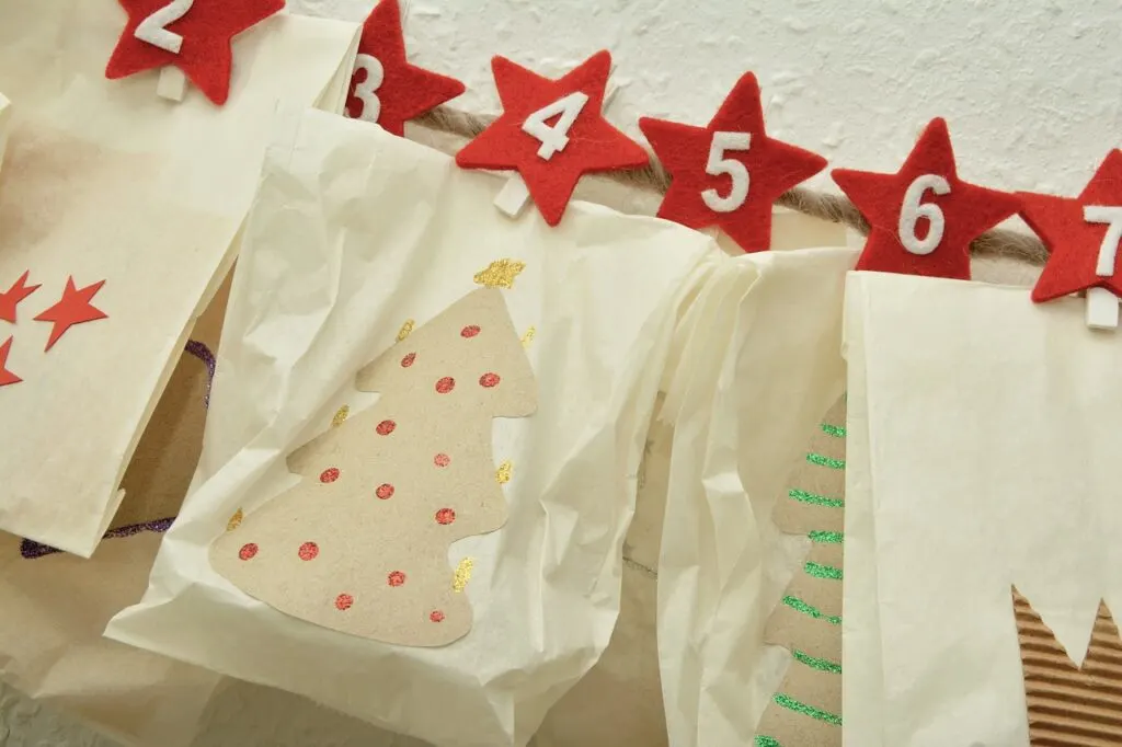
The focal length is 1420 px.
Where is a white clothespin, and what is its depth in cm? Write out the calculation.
Pixel: (519, 188)
Edge pixels: (501, 210), (614, 65)
Apparent size = √((614 - 501)² + (210 - 65)²) = 184 px
Actual size ≈ 4.6 cm
Distance = focal length · actual size / apparent size = 1420 · 4.6 / 184 = 35.5 cm
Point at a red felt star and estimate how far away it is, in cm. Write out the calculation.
Pixel: (561, 144)
Edge pixels: (456, 154), (638, 144)
Apparent size = √((638 - 456)² + (154 - 144)²) = 182 px
Actual size ≈ 4.6 cm
Distance = focal length · actual size / apparent size = 1420 · 4.6 / 182 = 35.9 cm
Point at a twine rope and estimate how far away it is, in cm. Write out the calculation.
Pixel: (790, 199)
Edge pixels: (418, 119), (1045, 259)
Apparent size = √((1045 - 418)² + (259 - 119)²) = 642 px
Actual size ≈ 16.1 cm
Distance = focal length · actual size / apparent size = 1420 · 16.1 / 642 = 35.6 cm
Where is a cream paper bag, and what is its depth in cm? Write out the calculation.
Pixel: (740, 480)
Edge pixels: (696, 743), (777, 254)
Apparent size = √((777 - 696)² + (743 - 254)²) = 496 px
Actual size ≈ 11.7 cm
Distance = focal length · actual size / apparent size = 1420 · 11.7 / 496 = 33.5 cm
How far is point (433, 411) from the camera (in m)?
0.337
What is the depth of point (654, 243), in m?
0.342
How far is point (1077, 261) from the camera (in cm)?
33.0
